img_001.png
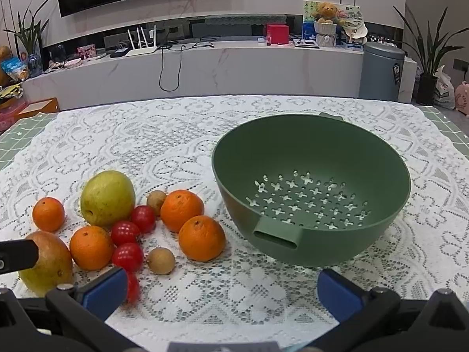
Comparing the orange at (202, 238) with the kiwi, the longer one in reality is the orange.
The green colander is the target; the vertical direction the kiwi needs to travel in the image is up.
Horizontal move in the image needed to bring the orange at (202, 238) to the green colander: right.
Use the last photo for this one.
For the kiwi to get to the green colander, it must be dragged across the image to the right.
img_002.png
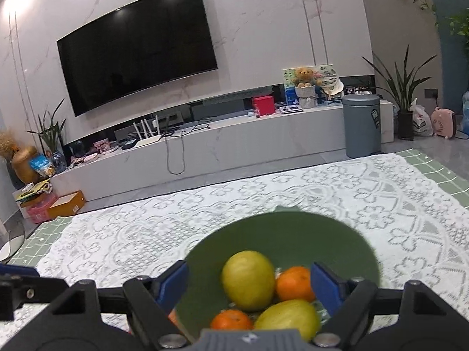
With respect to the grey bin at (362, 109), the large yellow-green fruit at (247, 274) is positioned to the left in the frame.
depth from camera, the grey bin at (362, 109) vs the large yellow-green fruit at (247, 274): farther
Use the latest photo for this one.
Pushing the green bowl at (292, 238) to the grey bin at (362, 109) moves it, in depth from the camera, farther
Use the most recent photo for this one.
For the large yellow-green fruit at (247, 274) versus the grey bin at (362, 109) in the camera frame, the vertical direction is down.
